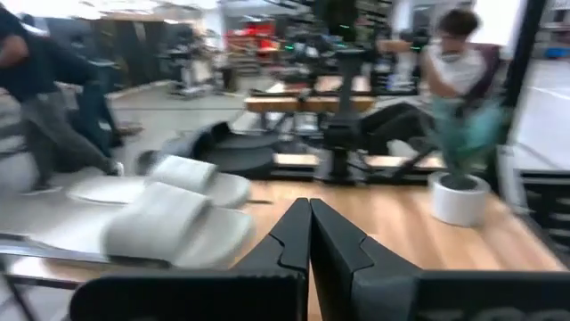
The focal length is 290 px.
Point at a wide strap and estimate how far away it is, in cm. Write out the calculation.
Location: (184, 173)
Edges: (156, 166), (211, 179)
Span in pixels = √((211 − 156)² + (179 − 166)²) = 57 px
True span ≈ 7.5 cm
Distance from the camera = focal length × true span / span in pixels = 290 × 7.5 / 57 = 38.2 cm
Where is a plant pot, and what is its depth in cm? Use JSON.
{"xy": [460, 205], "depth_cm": 55.7}
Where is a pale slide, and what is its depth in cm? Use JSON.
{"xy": [171, 228], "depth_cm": 28.4}
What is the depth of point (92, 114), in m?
2.900
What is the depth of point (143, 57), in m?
4.617
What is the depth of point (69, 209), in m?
0.357
